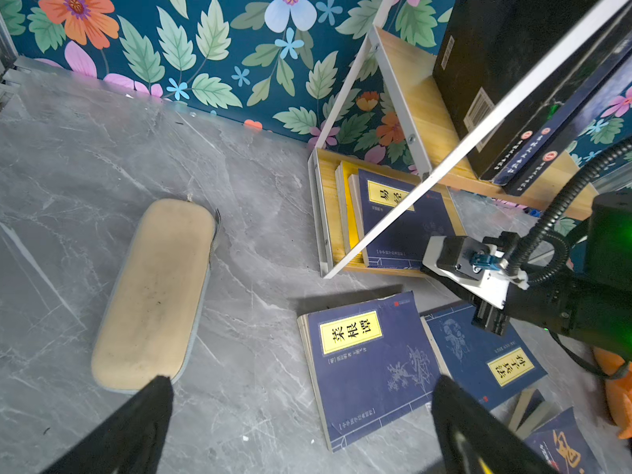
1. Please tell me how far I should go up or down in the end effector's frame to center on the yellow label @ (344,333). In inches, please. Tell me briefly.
Move the gripper 5.9 in down.
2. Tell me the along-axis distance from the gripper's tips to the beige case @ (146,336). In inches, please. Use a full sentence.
Only counting the approach direction, the beige case @ (146,336) is forward of the fingertip plane by 4.1 in.
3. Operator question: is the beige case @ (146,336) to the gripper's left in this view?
yes
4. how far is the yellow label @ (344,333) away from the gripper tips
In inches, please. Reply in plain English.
Straight-line range from the fingertips to the yellow label @ (344,333): 9.3 in.
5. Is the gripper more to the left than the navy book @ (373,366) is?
yes
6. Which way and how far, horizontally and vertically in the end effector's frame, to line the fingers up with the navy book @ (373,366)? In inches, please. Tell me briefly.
It's 3.5 in right and 7.3 in down.
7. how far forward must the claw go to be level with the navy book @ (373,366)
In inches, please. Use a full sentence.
In the gripper's forward direction, the gap from the tips to the navy book @ (373,366) measures 6.4 in.
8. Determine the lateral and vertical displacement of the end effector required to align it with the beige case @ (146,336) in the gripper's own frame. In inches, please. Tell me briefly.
Go 5.1 in left and 3.1 in down.
